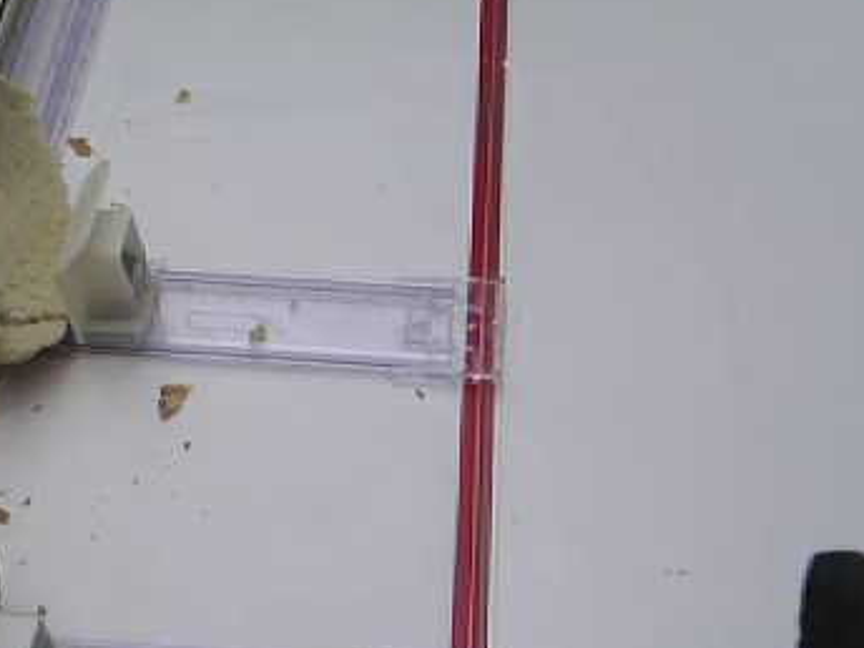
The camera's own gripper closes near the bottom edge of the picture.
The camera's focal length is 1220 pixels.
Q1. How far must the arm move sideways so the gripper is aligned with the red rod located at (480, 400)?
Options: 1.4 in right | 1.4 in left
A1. 1.4 in right

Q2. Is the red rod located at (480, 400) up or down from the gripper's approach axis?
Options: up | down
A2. down

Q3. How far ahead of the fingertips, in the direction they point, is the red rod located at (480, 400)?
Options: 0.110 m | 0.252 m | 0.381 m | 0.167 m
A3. 0.252 m

